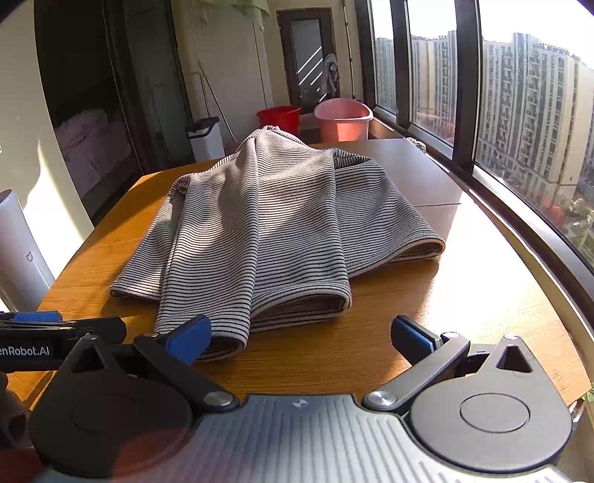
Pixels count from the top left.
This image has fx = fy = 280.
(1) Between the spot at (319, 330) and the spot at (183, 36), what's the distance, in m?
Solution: Roughly 2.397 metres
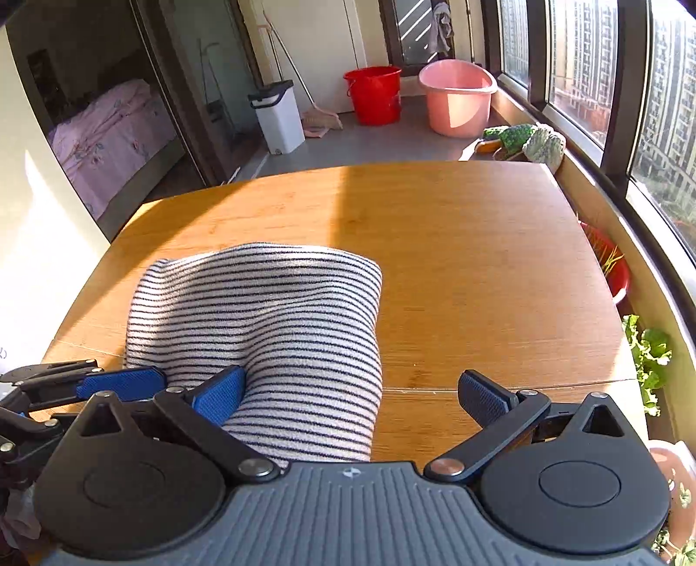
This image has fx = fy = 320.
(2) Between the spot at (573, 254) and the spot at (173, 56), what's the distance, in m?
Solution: Roughly 1.506 metres
